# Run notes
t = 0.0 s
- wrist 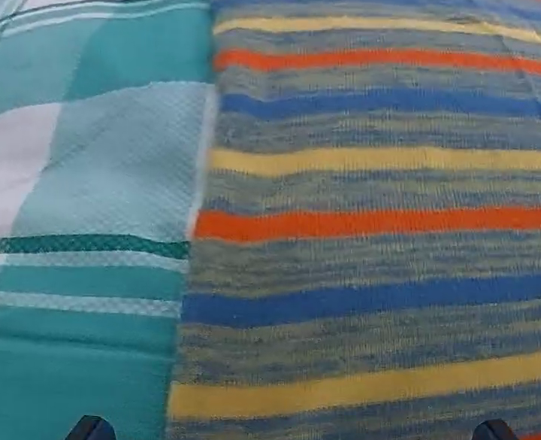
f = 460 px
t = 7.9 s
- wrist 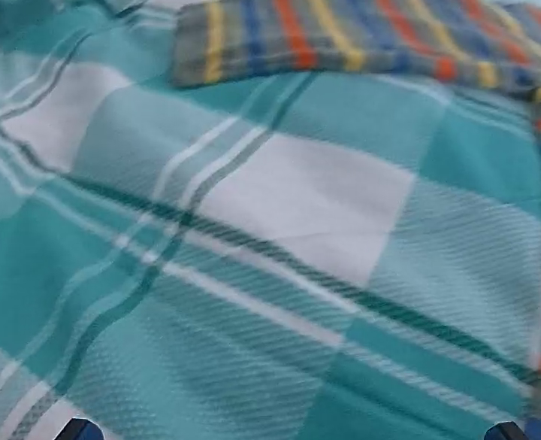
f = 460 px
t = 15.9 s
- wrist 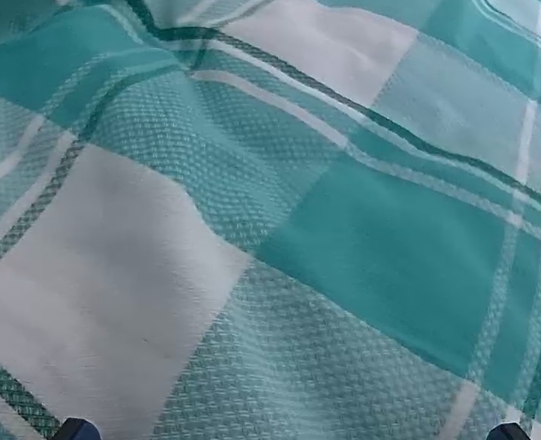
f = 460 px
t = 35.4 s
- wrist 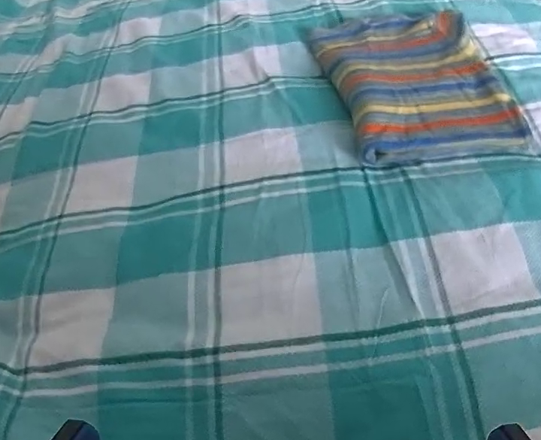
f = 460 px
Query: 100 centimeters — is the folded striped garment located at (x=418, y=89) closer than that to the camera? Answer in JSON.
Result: {"answer": true}
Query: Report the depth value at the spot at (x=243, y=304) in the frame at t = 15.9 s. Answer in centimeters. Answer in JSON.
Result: {"answer_cm": 12.4}
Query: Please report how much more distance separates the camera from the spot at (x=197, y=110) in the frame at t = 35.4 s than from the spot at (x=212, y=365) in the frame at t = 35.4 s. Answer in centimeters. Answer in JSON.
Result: {"answer_cm": 21.3}
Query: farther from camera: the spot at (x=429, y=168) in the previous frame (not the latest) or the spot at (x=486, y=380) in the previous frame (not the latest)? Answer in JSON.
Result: {"answer": "spot at (x=429, y=168) in the previous frame (not the latest)"}
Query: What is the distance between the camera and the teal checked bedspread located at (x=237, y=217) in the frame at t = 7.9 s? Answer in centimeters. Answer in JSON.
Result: {"answer_cm": 20.3}
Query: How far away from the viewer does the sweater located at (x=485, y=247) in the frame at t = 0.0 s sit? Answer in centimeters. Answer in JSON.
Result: {"answer_cm": 14.6}
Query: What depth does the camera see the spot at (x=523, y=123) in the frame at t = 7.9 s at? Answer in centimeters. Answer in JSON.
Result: {"answer_cm": 25.1}
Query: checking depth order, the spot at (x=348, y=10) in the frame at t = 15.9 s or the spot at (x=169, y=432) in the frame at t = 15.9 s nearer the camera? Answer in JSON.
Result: {"answer": "spot at (x=169, y=432) in the frame at t = 15.9 s"}
